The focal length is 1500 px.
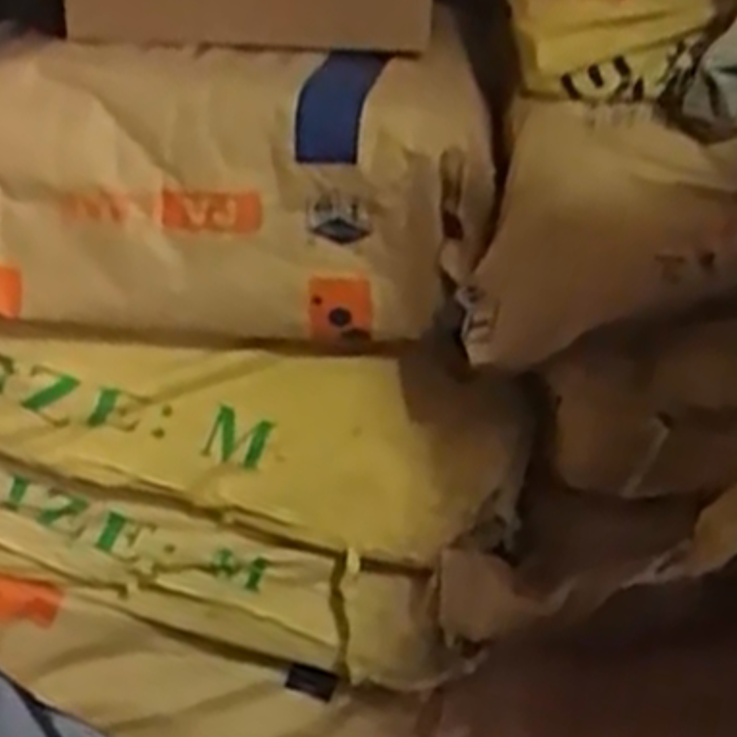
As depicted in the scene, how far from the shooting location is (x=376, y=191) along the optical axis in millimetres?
1031

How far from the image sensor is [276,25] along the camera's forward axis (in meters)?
1.134

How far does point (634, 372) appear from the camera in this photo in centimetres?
107.9

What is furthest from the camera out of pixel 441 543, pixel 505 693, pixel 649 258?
pixel 505 693

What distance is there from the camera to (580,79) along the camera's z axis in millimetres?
1074

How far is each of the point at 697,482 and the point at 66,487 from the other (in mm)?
502

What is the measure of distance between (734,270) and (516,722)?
1.532 feet

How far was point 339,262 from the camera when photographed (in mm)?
1067

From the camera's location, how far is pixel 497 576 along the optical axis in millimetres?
1111

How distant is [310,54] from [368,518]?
0.353 m

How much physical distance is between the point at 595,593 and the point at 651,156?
1.098 feet

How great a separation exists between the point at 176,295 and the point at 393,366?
0.180 meters

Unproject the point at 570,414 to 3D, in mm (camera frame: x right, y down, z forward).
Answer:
(151, 35, 1123)

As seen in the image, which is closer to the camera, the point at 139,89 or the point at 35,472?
the point at 139,89

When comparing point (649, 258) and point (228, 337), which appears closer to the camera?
point (649, 258)

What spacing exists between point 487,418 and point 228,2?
14.63 inches

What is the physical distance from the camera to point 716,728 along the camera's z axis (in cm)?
122.4

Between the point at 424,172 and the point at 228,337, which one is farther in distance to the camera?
the point at 228,337

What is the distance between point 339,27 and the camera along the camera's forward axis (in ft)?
3.711

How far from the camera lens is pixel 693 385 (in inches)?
41.83

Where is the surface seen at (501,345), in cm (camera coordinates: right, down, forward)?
(8.9, -1.5, 100.7)

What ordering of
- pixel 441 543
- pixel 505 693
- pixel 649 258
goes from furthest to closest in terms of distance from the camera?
pixel 505 693
pixel 441 543
pixel 649 258

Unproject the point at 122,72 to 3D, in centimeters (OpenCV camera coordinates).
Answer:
(-17.2, -20.6, 105.2)
